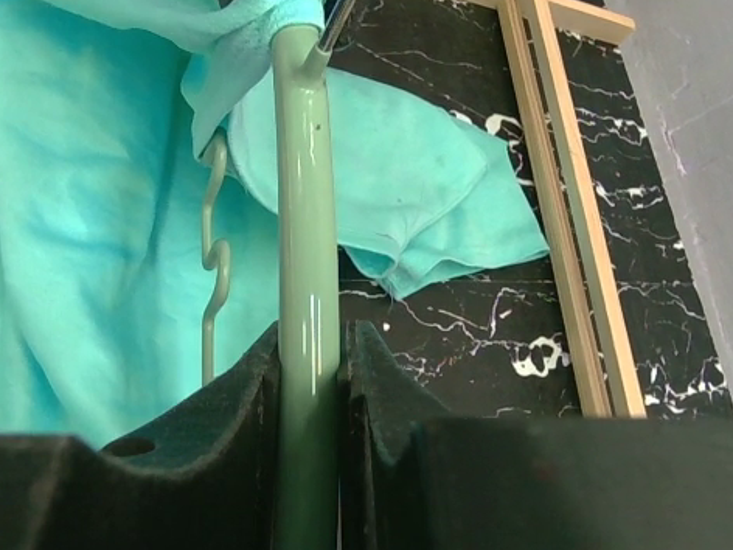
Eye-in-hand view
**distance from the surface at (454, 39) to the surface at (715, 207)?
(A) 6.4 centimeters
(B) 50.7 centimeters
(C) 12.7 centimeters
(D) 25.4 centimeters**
(D) 25.4 centimeters

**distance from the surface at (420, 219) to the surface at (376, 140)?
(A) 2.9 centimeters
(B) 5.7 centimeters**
(B) 5.7 centimeters

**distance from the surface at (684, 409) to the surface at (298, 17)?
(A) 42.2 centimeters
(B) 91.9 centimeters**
(A) 42.2 centimeters

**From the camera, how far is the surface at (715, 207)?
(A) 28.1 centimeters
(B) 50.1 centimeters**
(B) 50.1 centimeters

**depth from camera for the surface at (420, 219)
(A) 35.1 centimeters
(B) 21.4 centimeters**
(A) 35.1 centimeters

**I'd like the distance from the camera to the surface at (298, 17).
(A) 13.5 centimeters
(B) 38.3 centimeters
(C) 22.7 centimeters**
(A) 13.5 centimeters

